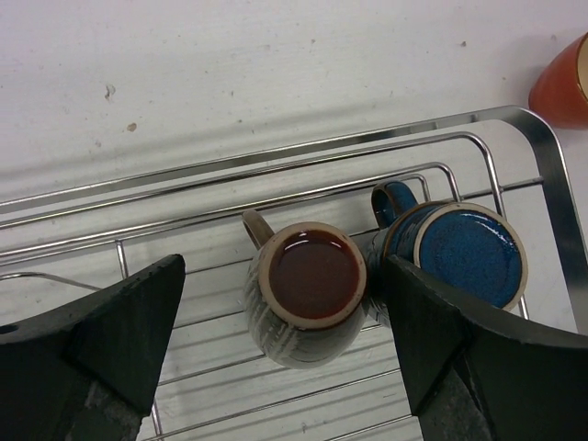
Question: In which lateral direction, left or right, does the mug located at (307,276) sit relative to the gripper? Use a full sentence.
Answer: To bring the tool in line with the mug located at (307,276), nudge it right.

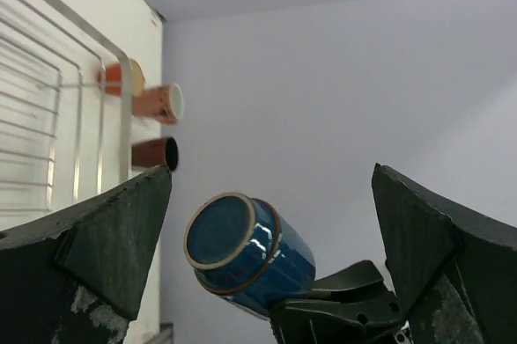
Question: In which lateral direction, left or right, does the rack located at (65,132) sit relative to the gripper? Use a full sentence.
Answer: To bring the tool in line with the rack located at (65,132), nudge it left.

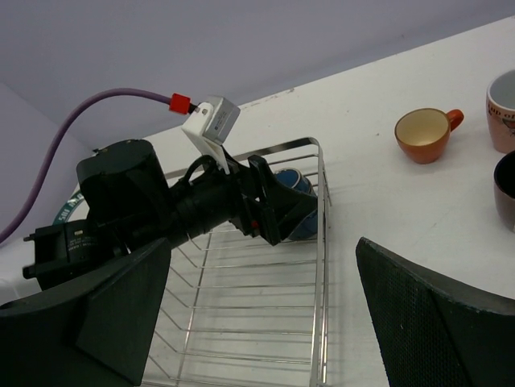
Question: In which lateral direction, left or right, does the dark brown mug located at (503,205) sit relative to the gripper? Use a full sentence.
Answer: To bring the tool in line with the dark brown mug located at (503,205), nudge it right.

